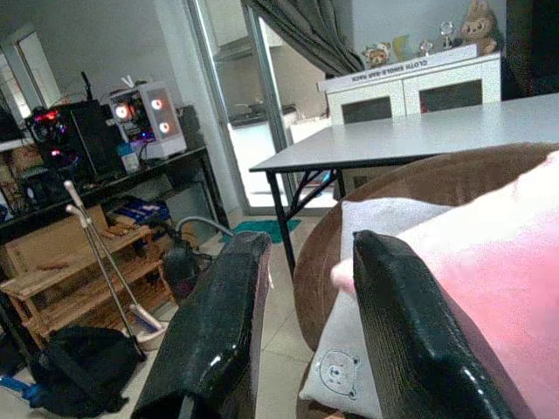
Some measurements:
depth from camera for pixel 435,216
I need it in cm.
approx. 64.2 cm
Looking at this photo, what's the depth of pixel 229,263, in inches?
approx. 3.0 in
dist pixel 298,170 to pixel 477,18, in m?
approx. 1.055 m
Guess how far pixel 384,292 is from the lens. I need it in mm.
approx. 74 mm
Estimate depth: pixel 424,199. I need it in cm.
approx. 81.5 cm
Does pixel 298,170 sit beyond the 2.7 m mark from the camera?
nope
